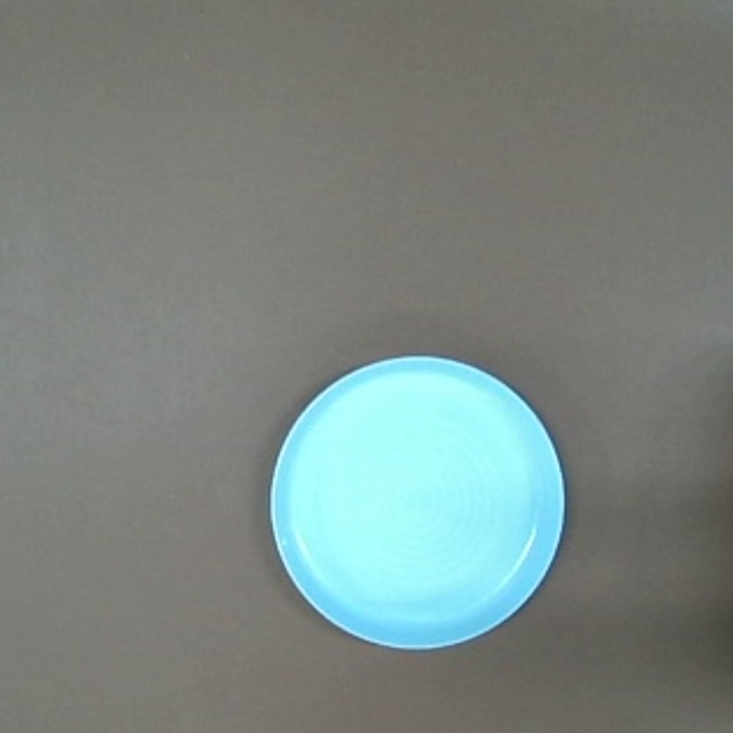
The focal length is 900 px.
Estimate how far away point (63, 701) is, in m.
0.594
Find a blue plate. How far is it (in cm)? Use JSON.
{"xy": [419, 486], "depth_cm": 58.0}
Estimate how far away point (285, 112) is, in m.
0.566
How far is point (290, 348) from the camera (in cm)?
57.8
